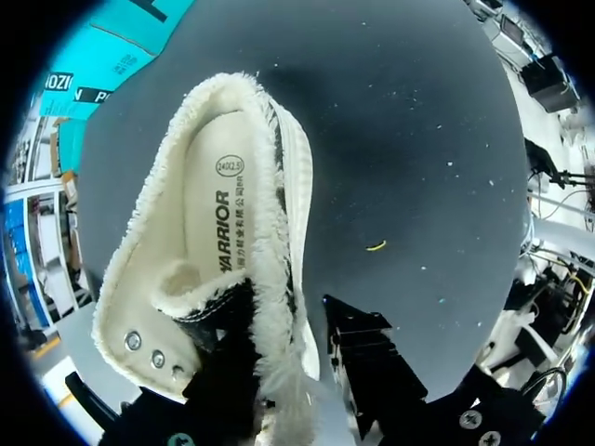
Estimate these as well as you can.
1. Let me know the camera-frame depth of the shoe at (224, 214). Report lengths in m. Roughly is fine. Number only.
0.10
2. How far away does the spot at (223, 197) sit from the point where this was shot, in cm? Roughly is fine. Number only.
10
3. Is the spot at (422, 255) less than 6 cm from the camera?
no
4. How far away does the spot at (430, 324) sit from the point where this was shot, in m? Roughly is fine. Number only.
0.12
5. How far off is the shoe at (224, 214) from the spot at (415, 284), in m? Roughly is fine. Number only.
0.13
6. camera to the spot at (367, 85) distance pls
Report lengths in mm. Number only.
98
